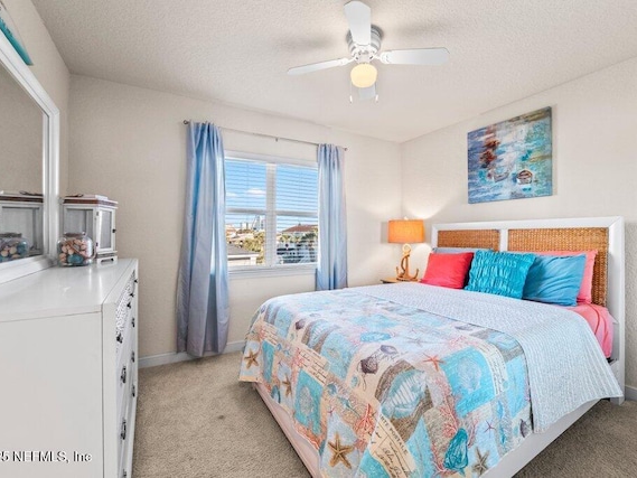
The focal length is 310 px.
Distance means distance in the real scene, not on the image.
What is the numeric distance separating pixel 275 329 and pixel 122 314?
3.17ft

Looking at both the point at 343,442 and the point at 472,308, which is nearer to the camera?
the point at 343,442

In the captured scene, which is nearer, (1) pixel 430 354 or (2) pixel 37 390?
(2) pixel 37 390

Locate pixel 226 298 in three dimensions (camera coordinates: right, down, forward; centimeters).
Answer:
(-91, 59, 309)

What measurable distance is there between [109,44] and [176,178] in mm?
1118

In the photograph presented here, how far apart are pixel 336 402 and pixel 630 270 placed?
2.51m

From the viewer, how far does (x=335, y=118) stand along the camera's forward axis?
11.5 ft

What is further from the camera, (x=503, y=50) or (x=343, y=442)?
(x=503, y=50)

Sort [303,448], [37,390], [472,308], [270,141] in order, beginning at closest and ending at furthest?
1. [37,390]
2. [303,448]
3. [472,308]
4. [270,141]

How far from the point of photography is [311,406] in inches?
60.2

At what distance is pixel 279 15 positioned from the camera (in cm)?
188

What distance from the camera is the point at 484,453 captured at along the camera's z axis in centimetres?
120

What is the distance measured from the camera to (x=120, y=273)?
155 centimetres

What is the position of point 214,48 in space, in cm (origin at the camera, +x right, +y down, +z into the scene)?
(-75, -137, 223)

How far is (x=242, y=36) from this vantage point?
209 cm

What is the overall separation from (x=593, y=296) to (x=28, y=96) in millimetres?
3859

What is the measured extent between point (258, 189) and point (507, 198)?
259 centimetres

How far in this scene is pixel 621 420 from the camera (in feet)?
6.52

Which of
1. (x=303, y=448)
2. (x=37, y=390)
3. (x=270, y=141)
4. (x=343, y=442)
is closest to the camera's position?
(x=37, y=390)

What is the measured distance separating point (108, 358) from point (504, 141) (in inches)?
139

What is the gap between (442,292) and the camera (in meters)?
2.59

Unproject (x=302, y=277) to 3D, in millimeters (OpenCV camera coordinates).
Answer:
(-180, 450, 3635)

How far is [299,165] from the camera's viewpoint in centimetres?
359
